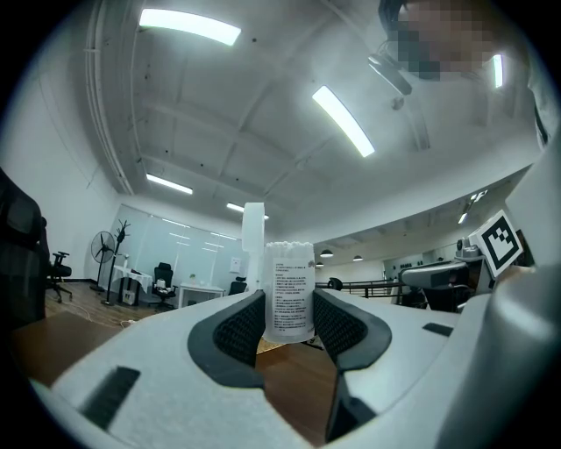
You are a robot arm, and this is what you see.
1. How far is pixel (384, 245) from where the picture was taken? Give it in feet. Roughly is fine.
20ft
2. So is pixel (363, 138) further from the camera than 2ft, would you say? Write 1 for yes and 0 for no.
1
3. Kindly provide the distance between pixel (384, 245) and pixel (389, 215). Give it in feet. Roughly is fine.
17ft
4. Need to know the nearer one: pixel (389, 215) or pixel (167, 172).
pixel (389, 215)
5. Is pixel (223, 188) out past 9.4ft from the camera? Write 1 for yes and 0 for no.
1
